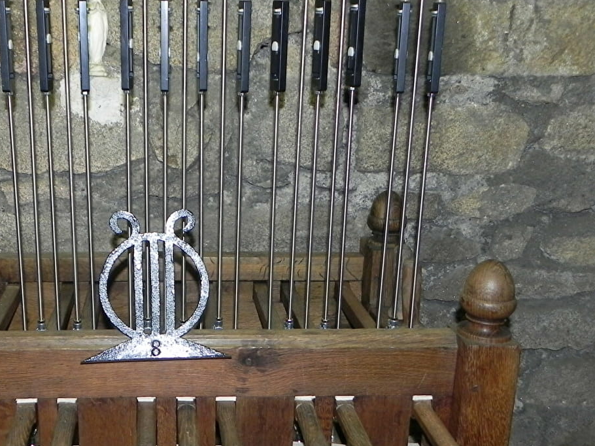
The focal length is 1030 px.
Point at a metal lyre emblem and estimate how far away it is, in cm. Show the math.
Position in the image: (153, 302)
Endpoints: (153, 232), (156, 359)
Size in the image = √((156 − 153)² + (359 − 232)²) = 127 px
Physical size ≈ 15.9 cm
Depth = focal length × physical size ÷ size in the image = 1030 × 15.9 ÷ 127 = 129.0 cm
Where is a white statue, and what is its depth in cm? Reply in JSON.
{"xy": [97, 33], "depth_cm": 158.7}
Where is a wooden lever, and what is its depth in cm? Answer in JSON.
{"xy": [356, 435], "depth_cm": 126.2}
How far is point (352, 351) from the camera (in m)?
1.298
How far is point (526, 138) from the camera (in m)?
1.698
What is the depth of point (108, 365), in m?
1.296
